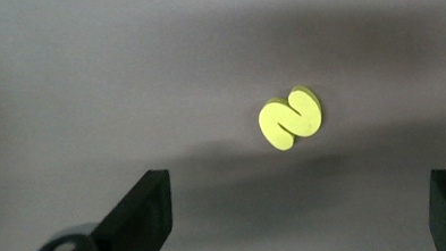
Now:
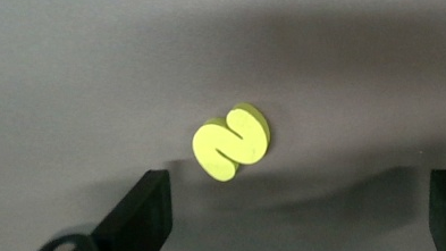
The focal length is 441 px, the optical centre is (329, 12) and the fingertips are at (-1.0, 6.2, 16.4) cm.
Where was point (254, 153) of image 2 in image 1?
[310, 127]
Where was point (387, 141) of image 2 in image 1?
[419, 121]
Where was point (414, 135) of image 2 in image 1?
[442, 117]
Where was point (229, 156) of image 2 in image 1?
[289, 129]
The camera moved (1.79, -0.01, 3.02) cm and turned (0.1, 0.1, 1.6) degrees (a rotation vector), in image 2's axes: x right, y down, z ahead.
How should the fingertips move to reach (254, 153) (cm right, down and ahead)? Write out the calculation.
Same point in image 1: (310, 127)
Lens distortion: small
Corrected for the turn = (310, 127) rotated by (-0.1, -0.1, -1.6) degrees = (312, 128)
Disparity in x = 312 - 254 = 58 px
Pixels from centre = 312 - 329 = -17 px
Depth = (focal length * move right - pixels from centre * move ahead) / disparity = (441 * 1.79 - (-17) * 3.02) / 58 = (789.39 - (-51.34)) / 58 = 840.73 / 58 = 14.5 cm
Right of the camera = (x - centre x) * depth / focal length = (254 - 329) * 14.5 / 441 = -2.5 cm
Down from the camera = (y - centre y) * depth / focal length = (153 - 12) * 14.5 / 441 = 4.6 cm
Offset = (right, down, depth) - fingertips = (-2.5, 4.6, 14.5) - (-1.0, 6.2, 16.4) = (-1.5, -1.6, -1.9) cm
Between the fingers? maybe
